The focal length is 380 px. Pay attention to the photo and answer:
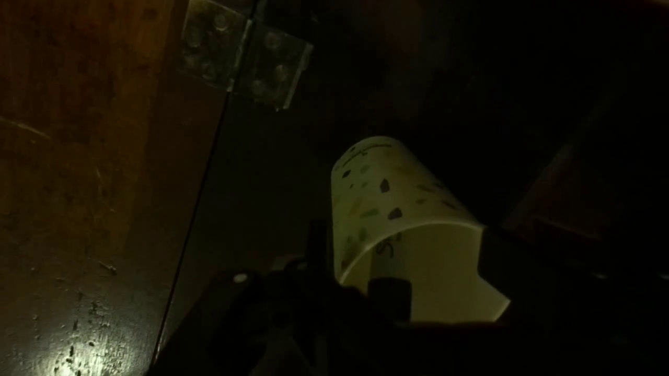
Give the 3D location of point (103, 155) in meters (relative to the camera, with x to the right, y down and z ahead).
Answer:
(-0.142, -0.021, 0.233)

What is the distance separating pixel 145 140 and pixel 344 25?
0.136 meters

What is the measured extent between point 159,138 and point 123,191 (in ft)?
0.156

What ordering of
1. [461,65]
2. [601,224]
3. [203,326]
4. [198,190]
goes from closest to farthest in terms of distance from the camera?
1. [203,326]
2. [461,65]
3. [198,190]
4. [601,224]

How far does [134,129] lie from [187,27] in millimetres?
70

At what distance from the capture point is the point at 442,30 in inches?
8.61

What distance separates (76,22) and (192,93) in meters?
0.063

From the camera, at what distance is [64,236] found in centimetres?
26.1

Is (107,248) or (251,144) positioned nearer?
(251,144)

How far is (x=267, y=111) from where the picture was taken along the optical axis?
23.1cm

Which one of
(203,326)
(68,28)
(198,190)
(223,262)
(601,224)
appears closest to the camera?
(203,326)

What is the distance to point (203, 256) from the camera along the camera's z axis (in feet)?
0.926

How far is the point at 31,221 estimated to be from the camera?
9.94 inches

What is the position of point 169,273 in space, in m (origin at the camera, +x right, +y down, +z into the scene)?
(-0.125, 0.063, 0.287)

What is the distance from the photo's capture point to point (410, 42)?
22.0cm

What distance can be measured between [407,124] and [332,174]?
0.058 meters

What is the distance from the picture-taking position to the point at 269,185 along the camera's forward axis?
0.846ft

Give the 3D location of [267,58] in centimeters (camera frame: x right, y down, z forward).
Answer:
(-3.8, -7.3, 21.4)

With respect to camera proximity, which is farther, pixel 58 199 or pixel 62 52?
pixel 58 199

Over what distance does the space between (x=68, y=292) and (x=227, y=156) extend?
0.169 m

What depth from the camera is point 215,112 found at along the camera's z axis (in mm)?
226

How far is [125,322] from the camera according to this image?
12.14 inches
